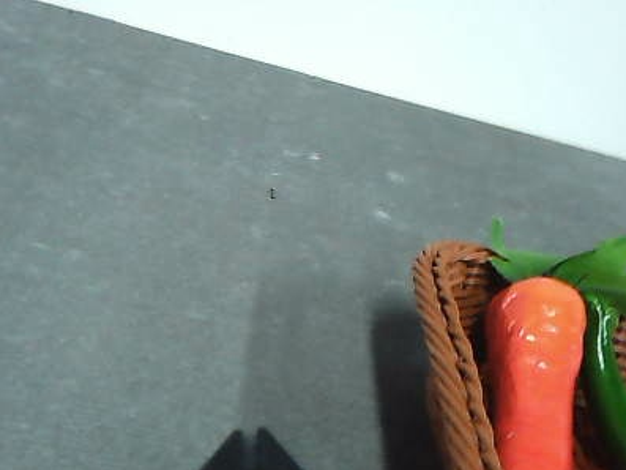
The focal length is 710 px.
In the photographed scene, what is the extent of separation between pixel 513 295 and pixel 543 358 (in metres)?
0.03

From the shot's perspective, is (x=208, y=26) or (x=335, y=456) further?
(x=208, y=26)

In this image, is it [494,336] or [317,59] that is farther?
[317,59]

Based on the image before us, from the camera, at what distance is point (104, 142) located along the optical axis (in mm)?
481

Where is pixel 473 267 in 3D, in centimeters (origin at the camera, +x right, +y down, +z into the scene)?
(7.6, 1.6, 34.6)

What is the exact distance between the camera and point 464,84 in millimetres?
758

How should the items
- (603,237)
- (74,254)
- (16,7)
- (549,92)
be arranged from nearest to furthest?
(74,254)
(603,237)
(16,7)
(549,92)

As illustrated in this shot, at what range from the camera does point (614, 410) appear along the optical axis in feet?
1.03

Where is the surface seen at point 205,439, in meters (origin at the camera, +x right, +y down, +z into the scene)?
(-0.043, 0.082, 0.281)

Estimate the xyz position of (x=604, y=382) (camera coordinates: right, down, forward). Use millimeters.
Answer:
(127, 65, 322)

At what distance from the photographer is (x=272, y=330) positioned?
0.36 m

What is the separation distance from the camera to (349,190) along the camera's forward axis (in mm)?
531

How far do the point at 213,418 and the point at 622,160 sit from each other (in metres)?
0.64

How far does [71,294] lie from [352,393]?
5.56 inches

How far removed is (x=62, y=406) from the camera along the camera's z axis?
0.27 metres

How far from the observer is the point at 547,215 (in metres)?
0.60

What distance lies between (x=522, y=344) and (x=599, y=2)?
0.53 meters

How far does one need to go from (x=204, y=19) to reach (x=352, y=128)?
0.651ft

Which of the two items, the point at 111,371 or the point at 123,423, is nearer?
the point at 123,423

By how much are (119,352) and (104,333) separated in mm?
14

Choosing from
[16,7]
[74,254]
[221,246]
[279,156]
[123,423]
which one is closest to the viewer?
[123,423]

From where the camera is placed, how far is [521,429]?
0.28 m

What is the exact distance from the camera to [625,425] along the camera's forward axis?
31.1 cm
